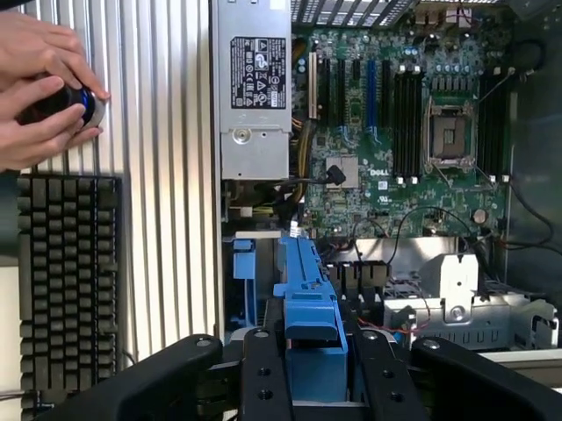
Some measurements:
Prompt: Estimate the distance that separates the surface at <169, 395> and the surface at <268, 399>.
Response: about 2.8 centimeters

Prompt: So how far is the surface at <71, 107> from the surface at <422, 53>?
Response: about 46.1 centimeters

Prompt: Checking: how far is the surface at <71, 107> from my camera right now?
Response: about 40.8 centimeters

